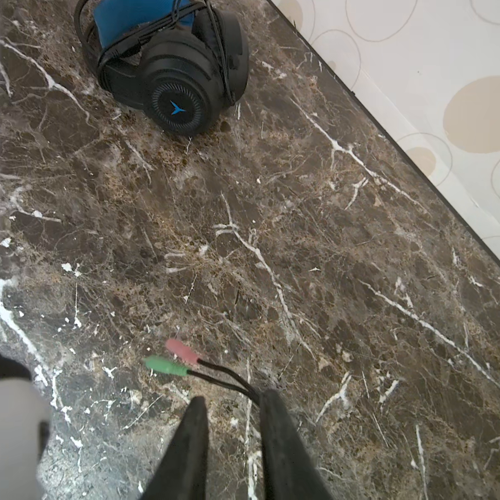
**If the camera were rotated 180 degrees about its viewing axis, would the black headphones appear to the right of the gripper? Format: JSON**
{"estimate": "yes"}

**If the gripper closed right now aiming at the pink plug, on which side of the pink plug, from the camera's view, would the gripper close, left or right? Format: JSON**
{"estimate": "right"}

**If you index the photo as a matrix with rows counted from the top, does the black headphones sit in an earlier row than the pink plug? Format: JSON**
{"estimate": "yes"}

